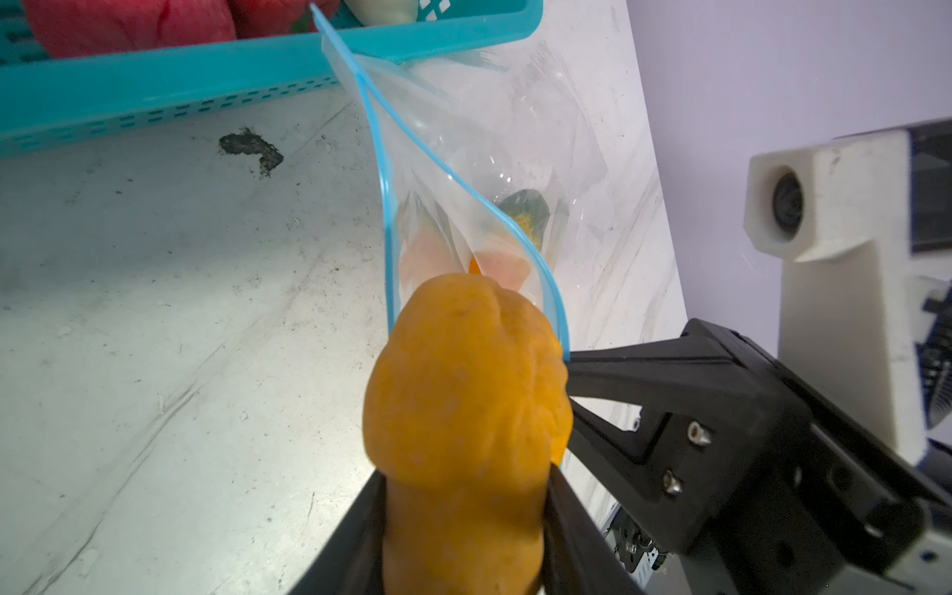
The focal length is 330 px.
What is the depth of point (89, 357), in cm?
15.5
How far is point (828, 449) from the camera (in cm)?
9.9
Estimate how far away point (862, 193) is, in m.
0.087
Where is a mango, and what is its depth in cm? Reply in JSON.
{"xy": [464, 392], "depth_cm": 7.1}
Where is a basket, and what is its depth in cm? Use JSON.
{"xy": [154, 82], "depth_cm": 9.5}
